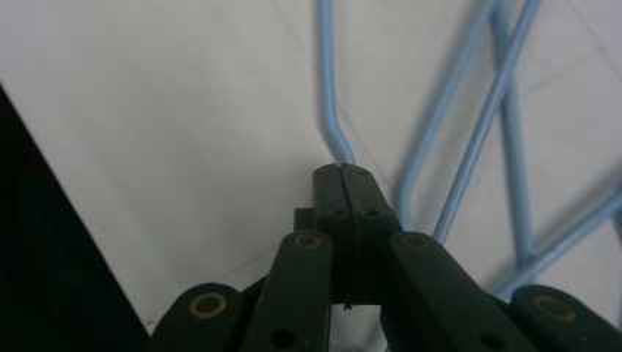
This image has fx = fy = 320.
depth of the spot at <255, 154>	12.2 centimeters
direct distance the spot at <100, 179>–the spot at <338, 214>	10.1 centimeters
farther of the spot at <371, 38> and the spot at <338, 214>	the spot at <371, 38>
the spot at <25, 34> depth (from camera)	12.8 centimeters
